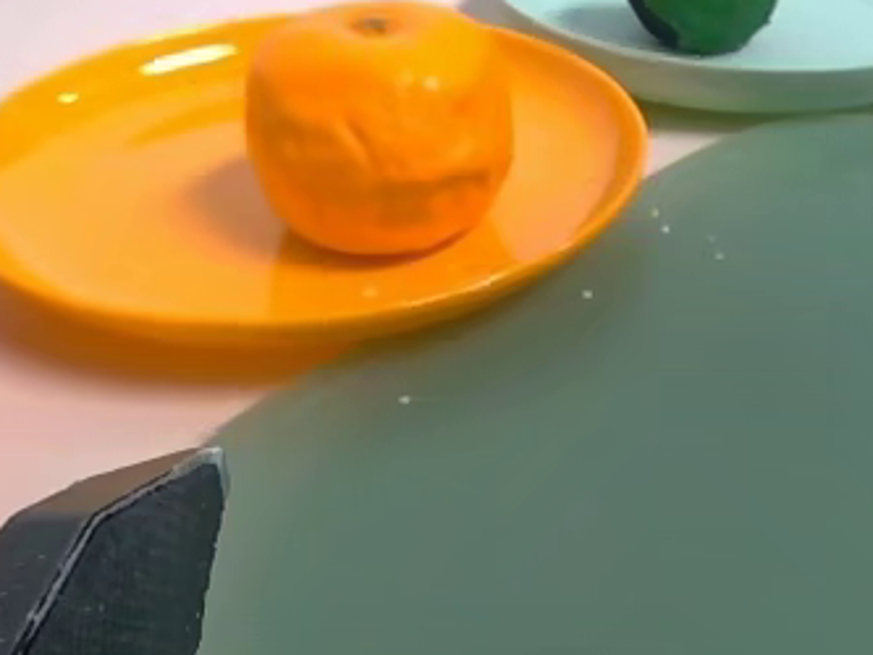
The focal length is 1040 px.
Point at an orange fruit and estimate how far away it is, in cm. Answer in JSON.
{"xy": [376, 100], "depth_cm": 25.4}
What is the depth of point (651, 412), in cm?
23.5
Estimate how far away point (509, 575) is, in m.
0.199
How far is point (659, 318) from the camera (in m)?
0.263
